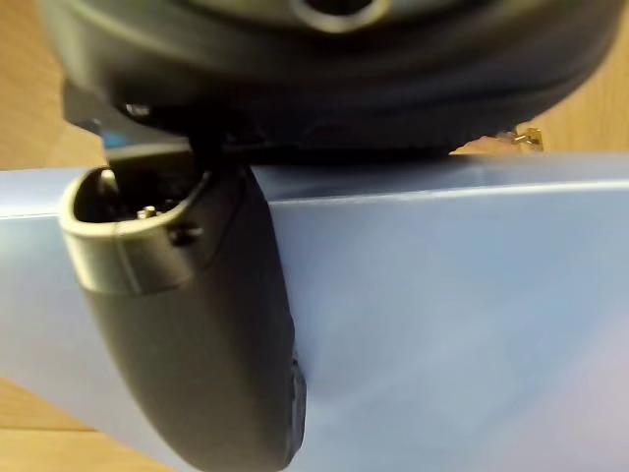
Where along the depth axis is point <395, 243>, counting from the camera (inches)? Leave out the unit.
3.3

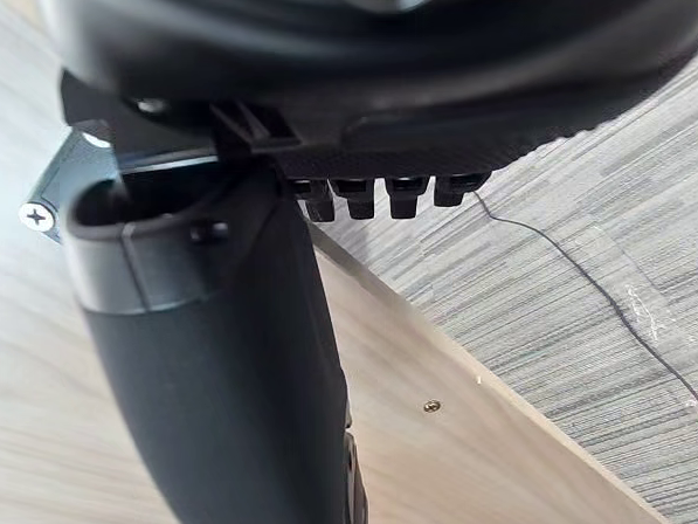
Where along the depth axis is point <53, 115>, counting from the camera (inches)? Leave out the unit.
3.4

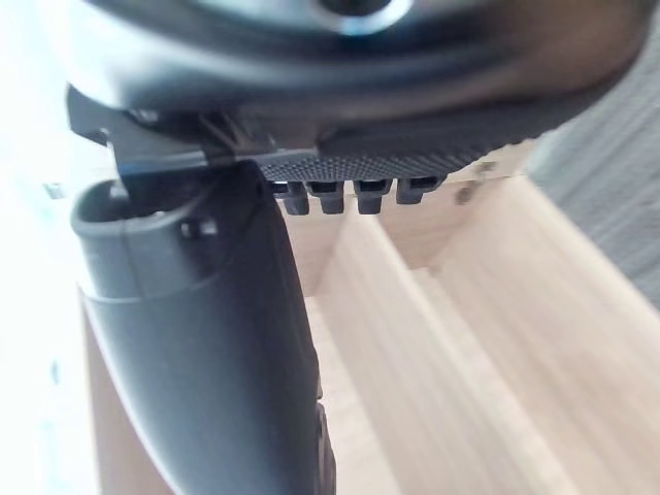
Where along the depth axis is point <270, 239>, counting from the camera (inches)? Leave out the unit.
2.4

